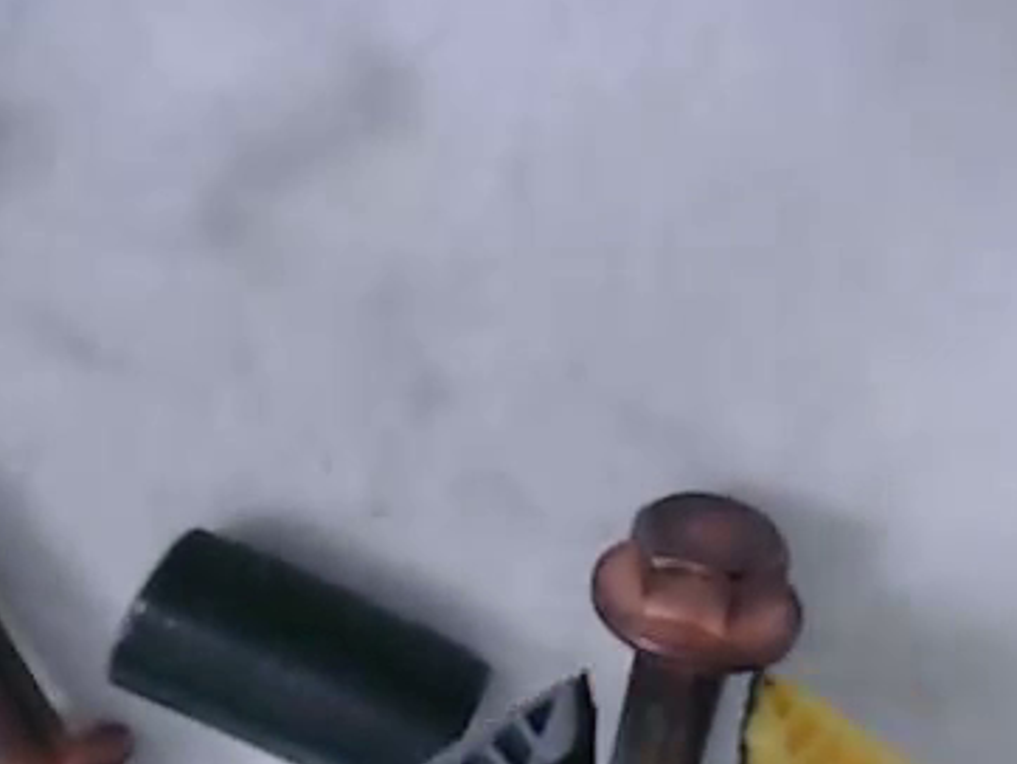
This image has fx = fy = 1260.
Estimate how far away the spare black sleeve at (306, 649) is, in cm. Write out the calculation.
True size: about 1.9 cm
Edge pixels: (263, 748), (336, 584)
Size in pixels = sqrt((336 - 263)^2 + (748 - 584)^2) = 180 px
Depth = focal length * true size / size in pixels = 1260 * 1.9 / 180 = 13.3 cm
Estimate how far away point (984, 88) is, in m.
0.113
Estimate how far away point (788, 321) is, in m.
0.125
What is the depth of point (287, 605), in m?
0.130
